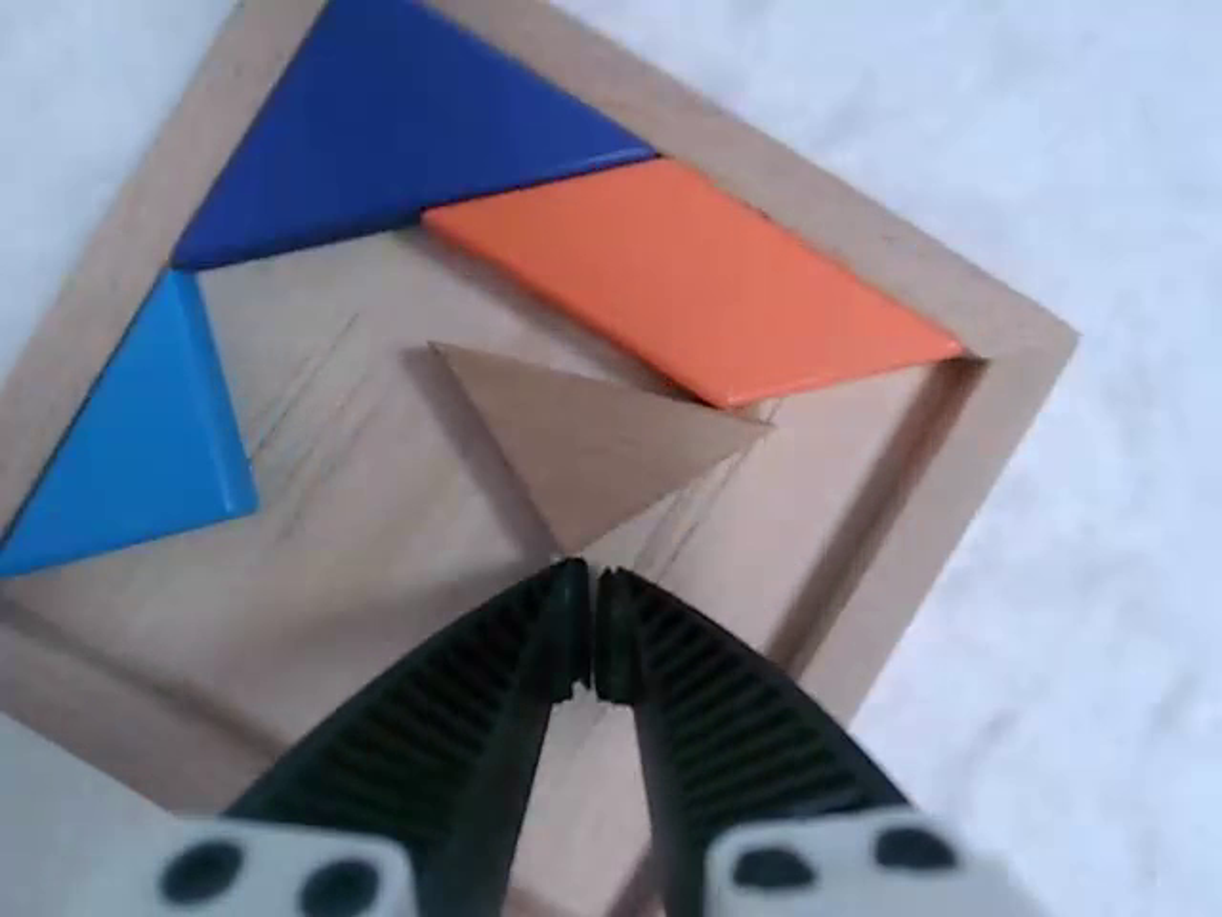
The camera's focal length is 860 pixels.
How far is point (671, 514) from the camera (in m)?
0.12
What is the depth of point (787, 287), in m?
0.12
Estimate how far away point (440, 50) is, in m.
0.11
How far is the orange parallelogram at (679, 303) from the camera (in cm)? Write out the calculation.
True size ≈ 2.5 cm
Endpoints: (644, 361), (743, 202)
Size in pixels = √((743 - 644)² + (361 - 202)²) = 187 px
Depth = focal length × true size / size in pixels = 860 × 2.5 / 187 = 11.5 cm
